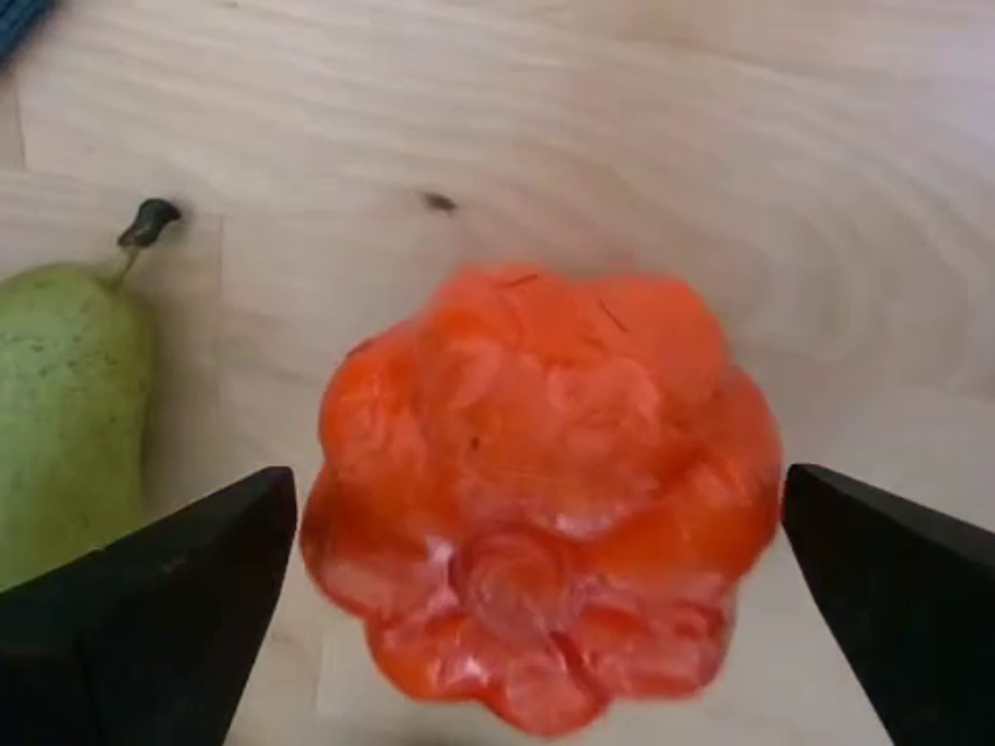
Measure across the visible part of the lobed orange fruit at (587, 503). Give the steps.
Real span ≈ 6.5 cm
Endpoints: (323, 462), (772, 533)
Span in pixels = √((772 − 323)² + (533 − 462)²) = 455 px
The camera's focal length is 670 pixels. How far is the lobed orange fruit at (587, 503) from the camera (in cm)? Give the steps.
Distance from the camera = focal length × real span / span in pixels = 670 × 6.5 / 455 = 9.6 cm
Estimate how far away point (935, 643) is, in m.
0.076
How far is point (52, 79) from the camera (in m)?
0.136
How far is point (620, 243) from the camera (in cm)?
12.7
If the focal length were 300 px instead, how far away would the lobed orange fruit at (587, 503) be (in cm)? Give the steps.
Distance from the camera = focal length × real span / span in pixels = 300 × 6.5 / 455 = 4.3 cm
